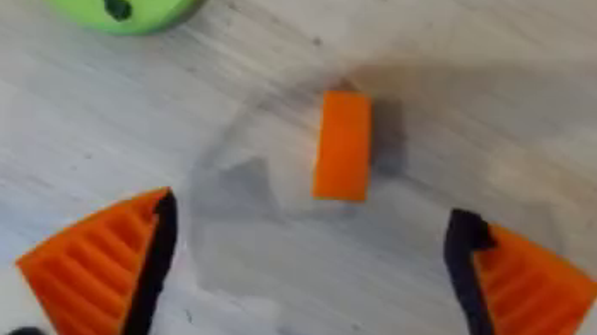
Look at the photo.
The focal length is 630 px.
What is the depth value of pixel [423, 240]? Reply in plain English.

It's roughly 315 millimetres from the lens.

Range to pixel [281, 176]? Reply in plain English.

Somewhere near 314 millimetres.

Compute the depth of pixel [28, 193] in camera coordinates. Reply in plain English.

Approximately 321 millimetres.

